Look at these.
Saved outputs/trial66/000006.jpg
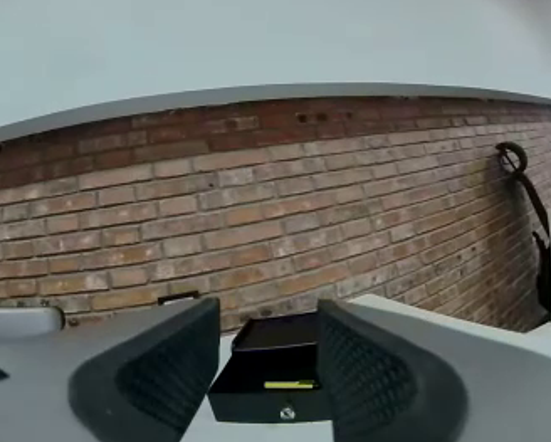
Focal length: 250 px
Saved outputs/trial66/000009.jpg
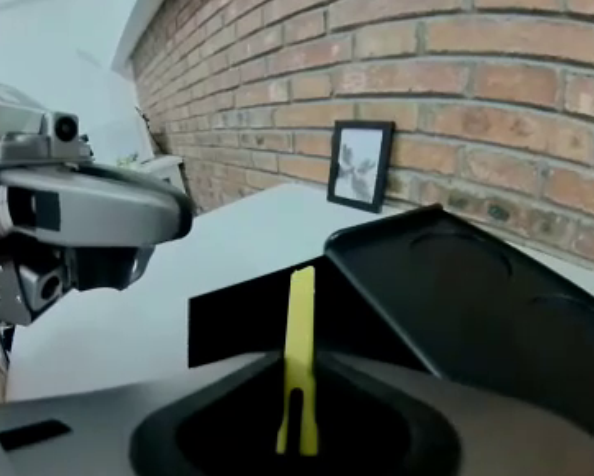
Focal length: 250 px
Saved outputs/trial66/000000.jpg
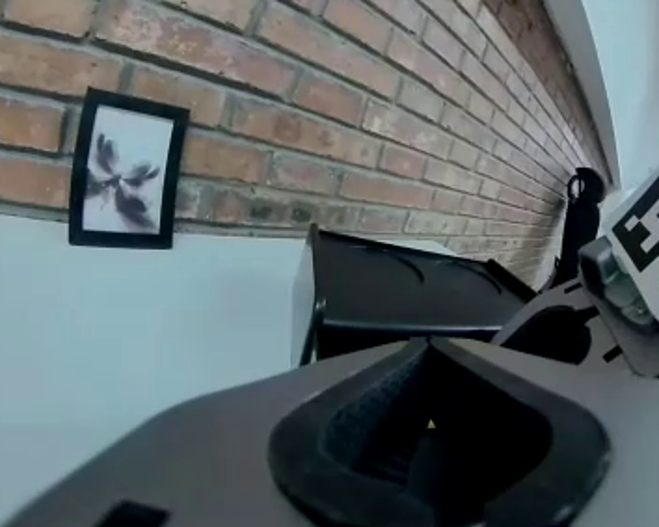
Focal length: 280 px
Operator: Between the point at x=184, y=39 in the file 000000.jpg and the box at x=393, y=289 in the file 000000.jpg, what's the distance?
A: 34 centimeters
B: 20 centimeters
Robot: A
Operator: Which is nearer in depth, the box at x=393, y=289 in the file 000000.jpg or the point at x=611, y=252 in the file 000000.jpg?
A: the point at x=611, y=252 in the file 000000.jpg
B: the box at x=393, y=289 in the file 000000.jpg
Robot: A
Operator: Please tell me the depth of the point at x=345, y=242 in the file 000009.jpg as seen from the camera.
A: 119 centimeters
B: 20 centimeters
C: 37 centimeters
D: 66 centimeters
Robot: B
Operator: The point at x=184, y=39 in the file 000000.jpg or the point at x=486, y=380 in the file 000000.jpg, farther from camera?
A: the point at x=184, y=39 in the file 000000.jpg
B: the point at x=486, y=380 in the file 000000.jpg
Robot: A
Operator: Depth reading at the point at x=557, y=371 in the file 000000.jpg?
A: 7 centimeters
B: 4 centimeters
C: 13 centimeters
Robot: A
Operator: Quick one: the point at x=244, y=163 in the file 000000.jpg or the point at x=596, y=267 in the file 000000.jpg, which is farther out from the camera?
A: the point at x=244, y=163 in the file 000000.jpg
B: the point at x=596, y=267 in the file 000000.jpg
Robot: A
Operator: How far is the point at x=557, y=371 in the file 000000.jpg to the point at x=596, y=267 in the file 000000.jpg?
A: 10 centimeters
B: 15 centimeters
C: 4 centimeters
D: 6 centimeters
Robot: A
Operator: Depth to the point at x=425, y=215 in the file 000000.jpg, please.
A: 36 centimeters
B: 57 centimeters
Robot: B
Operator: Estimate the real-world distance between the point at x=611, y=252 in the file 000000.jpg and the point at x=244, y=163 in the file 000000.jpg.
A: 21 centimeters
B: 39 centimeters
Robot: B
